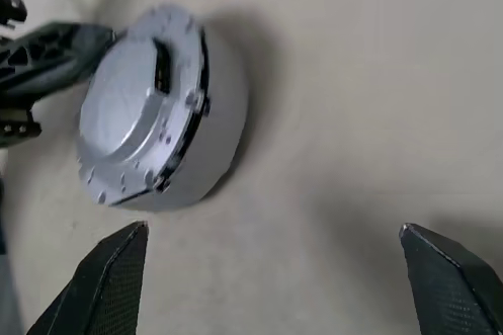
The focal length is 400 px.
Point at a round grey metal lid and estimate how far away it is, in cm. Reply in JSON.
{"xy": [144, 97], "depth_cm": 13.8}
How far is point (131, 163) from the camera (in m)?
0.15
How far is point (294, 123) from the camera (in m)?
0.15
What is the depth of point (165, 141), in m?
0.14
